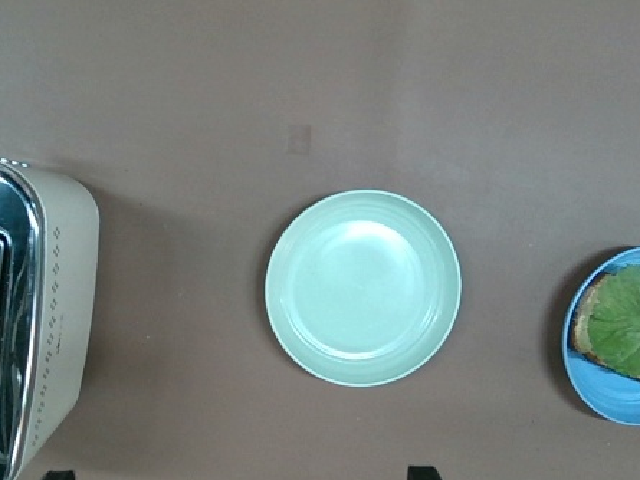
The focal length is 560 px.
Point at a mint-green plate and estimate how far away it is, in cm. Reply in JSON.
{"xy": [364, 275], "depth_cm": 57.1}
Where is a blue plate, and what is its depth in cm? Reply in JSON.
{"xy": [629, 401], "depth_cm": 60.8}
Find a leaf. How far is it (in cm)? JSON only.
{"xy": [639, 325], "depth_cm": 57.5}
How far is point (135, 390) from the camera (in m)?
0.57
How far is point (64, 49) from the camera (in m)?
0.53
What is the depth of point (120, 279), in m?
0.56
